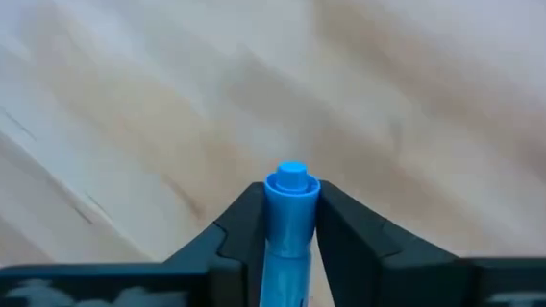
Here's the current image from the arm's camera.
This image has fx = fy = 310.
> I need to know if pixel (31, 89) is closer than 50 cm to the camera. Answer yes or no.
yes
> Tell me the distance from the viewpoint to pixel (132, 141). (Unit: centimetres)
19.3 cm
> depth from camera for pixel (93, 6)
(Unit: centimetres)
19.2 cm
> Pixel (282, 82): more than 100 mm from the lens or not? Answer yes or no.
yes
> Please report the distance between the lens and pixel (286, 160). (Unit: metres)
0.181 m
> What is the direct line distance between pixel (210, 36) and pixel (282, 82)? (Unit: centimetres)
5.1 cm
